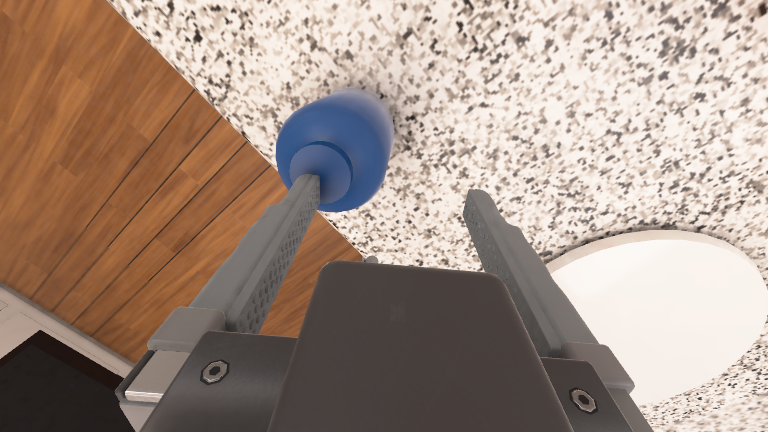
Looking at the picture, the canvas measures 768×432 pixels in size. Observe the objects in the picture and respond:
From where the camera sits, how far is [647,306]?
30.7 cm

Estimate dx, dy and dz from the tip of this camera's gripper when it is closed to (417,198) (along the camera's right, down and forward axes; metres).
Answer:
(0.027, -0.006, 0.123)

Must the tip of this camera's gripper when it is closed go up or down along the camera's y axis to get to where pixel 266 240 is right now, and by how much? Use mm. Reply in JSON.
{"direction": "down", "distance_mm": 20}

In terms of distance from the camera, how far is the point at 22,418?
5.092 feet

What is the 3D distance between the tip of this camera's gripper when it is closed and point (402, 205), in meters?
0.129

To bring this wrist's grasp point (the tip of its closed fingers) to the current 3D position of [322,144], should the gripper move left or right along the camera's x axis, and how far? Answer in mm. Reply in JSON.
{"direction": "left", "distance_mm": 37}

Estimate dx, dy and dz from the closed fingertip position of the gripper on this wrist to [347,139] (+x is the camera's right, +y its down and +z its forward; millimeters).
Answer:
(-25, -31, -3)

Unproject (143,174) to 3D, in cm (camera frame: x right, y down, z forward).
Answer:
(-108.4, -18.7, 135.9)

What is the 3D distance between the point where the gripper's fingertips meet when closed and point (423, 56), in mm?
134

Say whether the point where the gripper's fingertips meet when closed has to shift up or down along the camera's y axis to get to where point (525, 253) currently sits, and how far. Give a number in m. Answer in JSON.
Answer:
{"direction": "down", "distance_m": 0.025}

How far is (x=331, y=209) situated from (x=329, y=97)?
0.231 ft

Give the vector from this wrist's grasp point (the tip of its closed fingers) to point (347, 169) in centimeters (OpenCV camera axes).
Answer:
(-2.5, -1.4, -0.7)

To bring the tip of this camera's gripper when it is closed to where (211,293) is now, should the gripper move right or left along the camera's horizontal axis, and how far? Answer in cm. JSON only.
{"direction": "left", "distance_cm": 5.3}

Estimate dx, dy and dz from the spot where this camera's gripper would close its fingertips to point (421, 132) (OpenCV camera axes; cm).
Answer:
(2.8, -6.1, 9.4)

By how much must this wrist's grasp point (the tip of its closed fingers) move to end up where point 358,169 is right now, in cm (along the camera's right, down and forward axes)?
(-1.9, -1.5, 0.3)

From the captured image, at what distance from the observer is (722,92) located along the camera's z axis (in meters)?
0.230

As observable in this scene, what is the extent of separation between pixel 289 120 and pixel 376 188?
0.209ft

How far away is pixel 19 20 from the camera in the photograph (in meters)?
1.104

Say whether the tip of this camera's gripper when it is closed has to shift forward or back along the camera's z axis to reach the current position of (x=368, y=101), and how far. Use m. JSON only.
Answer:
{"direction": "forward", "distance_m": 0.043}

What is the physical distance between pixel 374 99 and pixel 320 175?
0.325 feet
